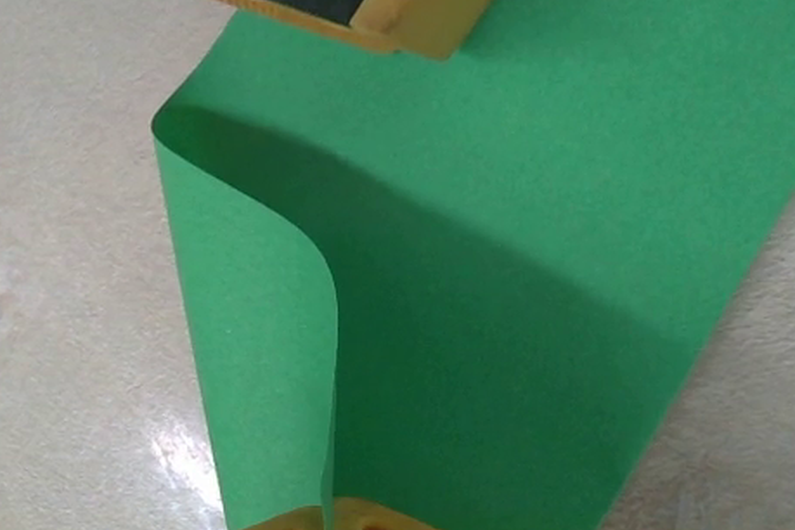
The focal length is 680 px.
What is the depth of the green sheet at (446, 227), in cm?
10.8
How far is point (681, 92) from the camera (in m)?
0.096
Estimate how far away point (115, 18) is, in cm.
14.3
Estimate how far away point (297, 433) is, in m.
0.112
